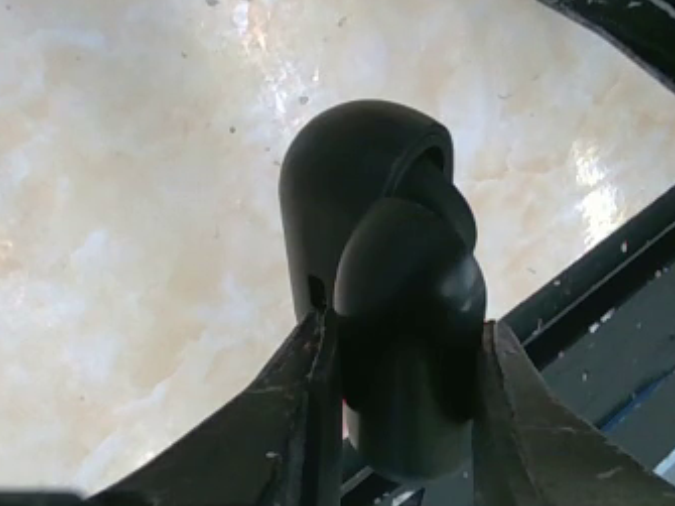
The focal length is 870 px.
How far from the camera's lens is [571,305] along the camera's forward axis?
406 millimetres

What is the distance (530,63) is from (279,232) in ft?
0.397

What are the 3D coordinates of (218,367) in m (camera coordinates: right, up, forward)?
(-0.041, -0.040, 0.309)

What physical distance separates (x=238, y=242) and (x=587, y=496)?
0.227 meters

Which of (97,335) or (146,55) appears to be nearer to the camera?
(146,55)

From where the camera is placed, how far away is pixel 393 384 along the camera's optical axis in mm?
129

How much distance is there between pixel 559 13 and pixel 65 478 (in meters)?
0.230

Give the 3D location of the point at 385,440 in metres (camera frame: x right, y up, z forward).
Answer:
(0.008, -0.029, 0.136)

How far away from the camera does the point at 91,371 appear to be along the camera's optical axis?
0.285 m

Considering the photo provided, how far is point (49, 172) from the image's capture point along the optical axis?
257 mm

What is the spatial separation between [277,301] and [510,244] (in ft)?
0.356

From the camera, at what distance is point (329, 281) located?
0.466ft

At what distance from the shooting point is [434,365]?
12.7cm

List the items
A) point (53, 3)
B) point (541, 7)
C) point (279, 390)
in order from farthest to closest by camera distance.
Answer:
point (541, 7) → point (53, 3) → point (279, 390)

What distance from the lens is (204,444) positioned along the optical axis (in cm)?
9.3

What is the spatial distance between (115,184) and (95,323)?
0.045 m

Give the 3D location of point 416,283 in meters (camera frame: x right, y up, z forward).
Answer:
(0.011, -0.004, 0.121)

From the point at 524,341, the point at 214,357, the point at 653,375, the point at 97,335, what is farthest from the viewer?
the point at 653,375

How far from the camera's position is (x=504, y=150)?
0.343 m

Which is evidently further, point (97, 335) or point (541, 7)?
point (541, 7)

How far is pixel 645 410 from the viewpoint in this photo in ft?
1.463

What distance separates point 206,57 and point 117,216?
56 mm
